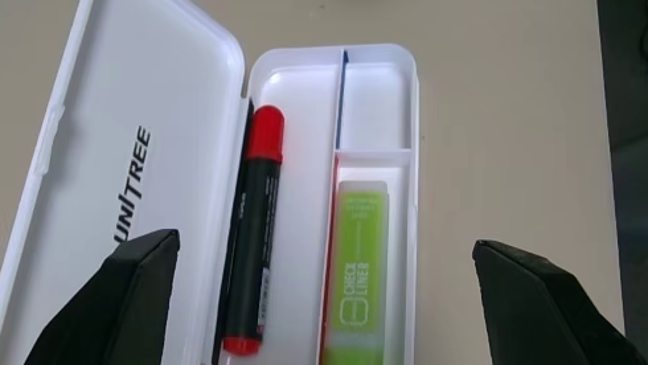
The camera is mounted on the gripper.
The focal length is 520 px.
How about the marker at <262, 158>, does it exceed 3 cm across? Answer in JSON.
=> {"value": false}
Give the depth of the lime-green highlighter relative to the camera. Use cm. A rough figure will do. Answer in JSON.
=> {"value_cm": 22}
